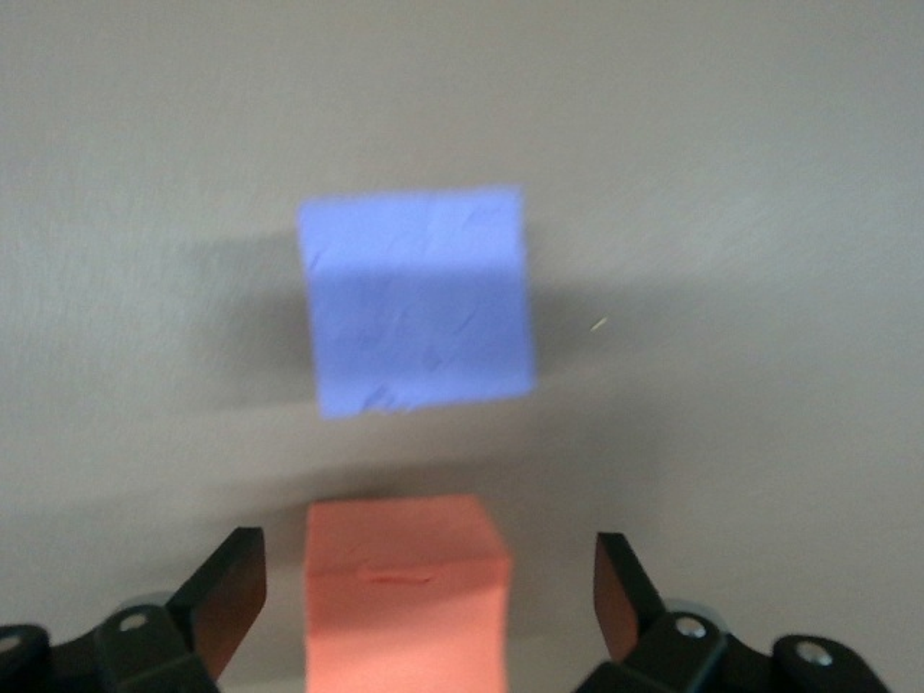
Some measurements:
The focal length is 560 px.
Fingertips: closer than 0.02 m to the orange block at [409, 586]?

Yes.

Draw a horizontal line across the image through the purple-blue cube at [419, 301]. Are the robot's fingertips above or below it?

Below.

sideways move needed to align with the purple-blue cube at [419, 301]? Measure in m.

0.003 m to the left.

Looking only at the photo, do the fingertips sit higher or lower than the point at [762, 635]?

Higher.

